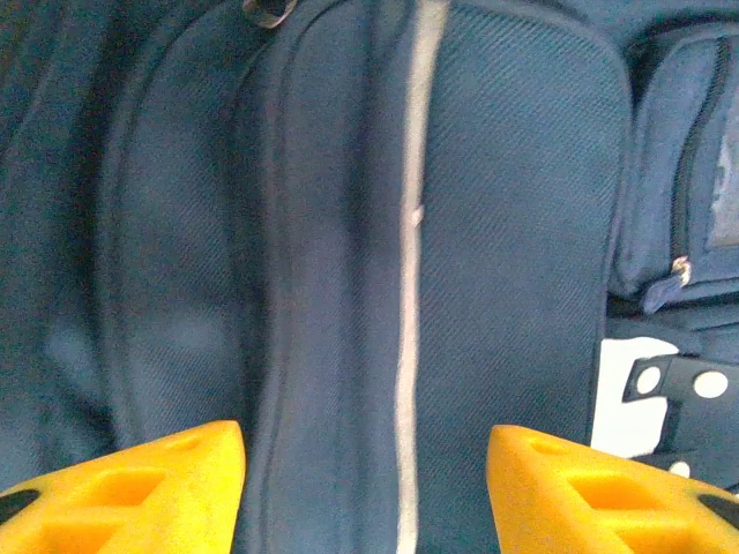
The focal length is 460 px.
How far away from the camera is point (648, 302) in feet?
0.67

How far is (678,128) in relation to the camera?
7.37 inches

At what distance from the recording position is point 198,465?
2.84 inches

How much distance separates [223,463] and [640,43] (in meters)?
0.21

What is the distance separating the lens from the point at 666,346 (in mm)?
218

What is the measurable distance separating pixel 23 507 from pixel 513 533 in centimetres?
7.6

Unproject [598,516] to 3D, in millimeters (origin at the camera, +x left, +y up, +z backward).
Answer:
(-31, -31, -59)

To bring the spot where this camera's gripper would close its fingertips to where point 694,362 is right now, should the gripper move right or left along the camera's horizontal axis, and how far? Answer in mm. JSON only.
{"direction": "right", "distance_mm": 163}

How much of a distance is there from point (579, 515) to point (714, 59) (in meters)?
0.20

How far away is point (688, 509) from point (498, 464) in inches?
1.30

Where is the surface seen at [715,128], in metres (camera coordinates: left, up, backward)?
(-0.151, 0.065, -0.192)

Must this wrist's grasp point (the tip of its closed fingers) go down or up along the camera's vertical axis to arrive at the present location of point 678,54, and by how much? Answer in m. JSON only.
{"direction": "up", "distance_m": 0.122}

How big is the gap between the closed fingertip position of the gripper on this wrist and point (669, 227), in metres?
0.18

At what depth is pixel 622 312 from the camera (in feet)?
0.69

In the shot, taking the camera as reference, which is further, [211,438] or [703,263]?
[703,263]

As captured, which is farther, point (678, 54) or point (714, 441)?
point (714, 441)

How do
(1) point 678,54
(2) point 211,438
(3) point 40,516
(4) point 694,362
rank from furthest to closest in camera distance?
(4) point 694,362 > (1) point 678,54 > (2) point 211,438 > (3) point 40,516

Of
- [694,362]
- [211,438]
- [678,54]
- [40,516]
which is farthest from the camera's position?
[694,362]

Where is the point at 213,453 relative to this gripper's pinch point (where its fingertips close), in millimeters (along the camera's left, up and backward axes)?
(26, 5, 16)

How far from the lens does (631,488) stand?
0.227 ft

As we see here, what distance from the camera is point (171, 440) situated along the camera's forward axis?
0.267 ft

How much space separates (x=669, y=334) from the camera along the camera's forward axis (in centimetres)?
21.4

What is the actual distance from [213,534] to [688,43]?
225 millimetres

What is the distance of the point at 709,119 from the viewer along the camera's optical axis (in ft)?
0.62

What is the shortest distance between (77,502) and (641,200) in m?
0.22

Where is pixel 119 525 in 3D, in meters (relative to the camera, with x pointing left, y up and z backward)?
(0.031, -0.031, -0.058)

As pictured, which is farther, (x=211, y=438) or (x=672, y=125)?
(x=672, y=125)
